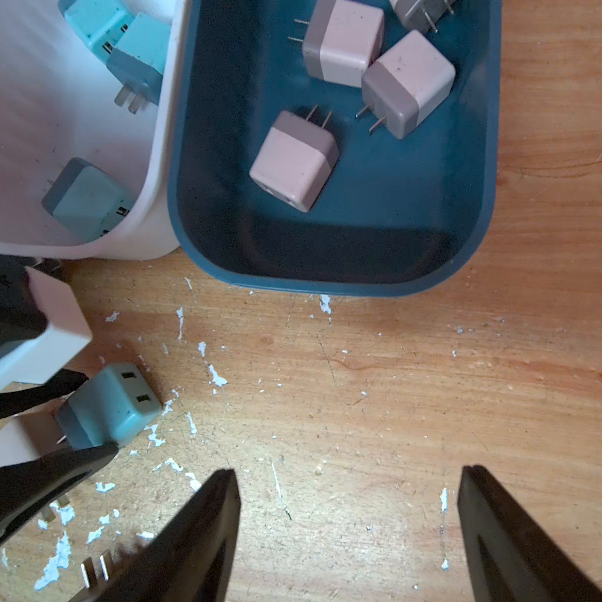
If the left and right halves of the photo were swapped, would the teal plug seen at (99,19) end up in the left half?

no

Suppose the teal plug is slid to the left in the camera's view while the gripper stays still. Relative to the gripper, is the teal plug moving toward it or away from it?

away from it

